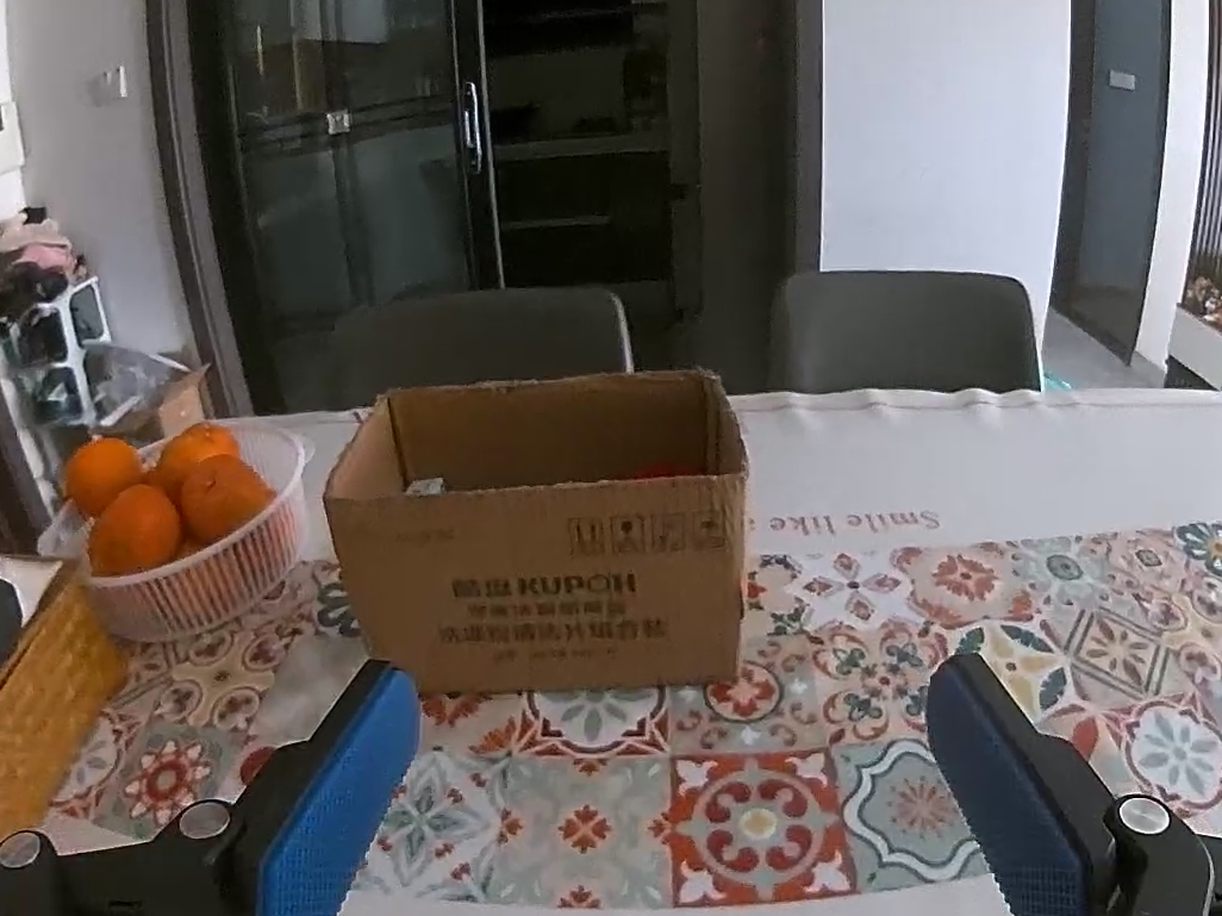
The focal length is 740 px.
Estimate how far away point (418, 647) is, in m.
0.41
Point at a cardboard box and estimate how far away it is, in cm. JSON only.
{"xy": [575, 550], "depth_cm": 38.4}
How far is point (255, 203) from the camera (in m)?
1.55
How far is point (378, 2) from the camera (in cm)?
133.1
